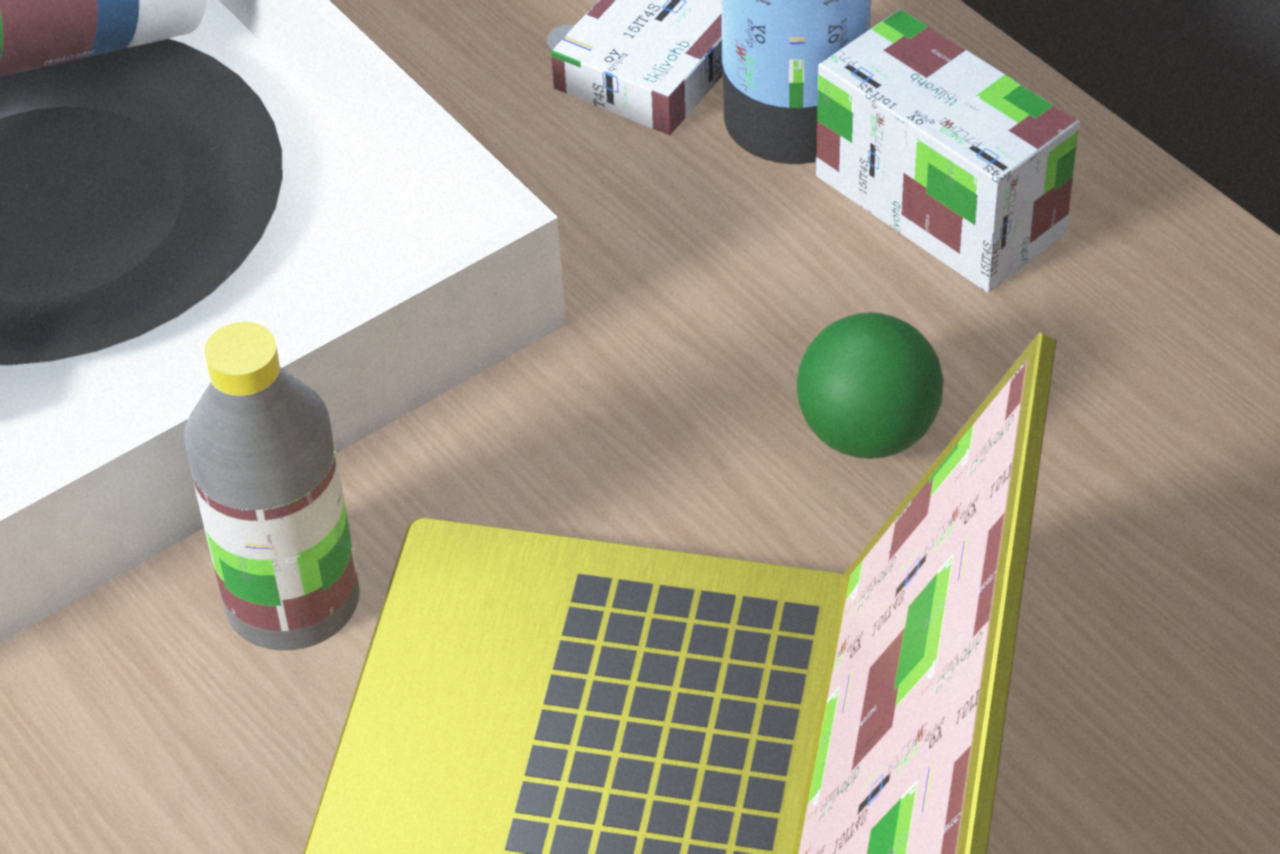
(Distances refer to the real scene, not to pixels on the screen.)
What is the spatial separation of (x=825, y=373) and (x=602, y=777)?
22.0 centimetres

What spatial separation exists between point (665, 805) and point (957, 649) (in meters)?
0.18

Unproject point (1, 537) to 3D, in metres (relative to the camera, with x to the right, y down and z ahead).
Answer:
(-0.281, 0.049, 1.235)

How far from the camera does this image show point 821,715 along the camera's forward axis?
3.994 ft

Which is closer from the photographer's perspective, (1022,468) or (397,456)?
(1022,468)

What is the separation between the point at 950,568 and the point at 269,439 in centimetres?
28.9

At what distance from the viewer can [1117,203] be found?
56.62 inches

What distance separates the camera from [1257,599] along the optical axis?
127.0 centimetres

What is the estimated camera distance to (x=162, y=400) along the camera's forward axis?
1.37 m

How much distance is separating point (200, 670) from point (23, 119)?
1.256ft

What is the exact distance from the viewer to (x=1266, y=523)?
1298 mm

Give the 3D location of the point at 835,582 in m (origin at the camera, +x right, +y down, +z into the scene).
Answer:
(0.088, 0.070, 1.269)

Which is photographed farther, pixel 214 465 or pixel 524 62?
pixel 524 62

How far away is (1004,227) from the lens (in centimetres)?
137.3

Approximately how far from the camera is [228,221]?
1430 mm

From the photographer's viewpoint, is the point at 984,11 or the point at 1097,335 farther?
the point at 984,11

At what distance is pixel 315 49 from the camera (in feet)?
4.83

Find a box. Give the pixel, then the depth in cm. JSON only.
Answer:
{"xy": [945, 149], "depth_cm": 135.9}
